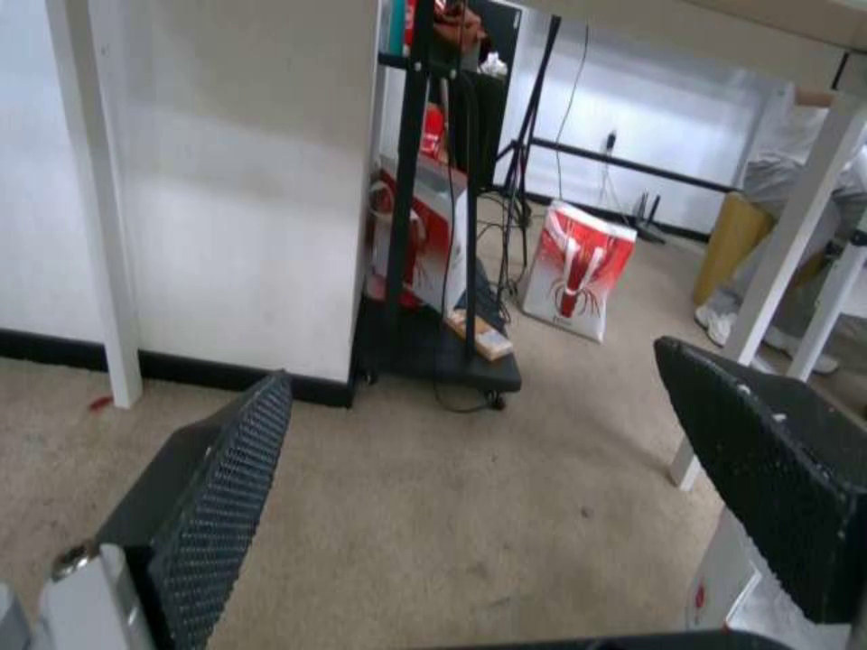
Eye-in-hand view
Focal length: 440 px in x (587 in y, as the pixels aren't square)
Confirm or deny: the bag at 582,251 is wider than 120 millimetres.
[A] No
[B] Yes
B

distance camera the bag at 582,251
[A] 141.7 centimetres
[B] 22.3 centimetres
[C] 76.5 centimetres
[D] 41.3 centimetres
A

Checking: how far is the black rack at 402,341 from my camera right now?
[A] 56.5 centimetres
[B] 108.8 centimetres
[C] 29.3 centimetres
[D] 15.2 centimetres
B

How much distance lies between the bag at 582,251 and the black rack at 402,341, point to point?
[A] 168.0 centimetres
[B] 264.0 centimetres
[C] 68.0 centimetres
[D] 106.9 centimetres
C

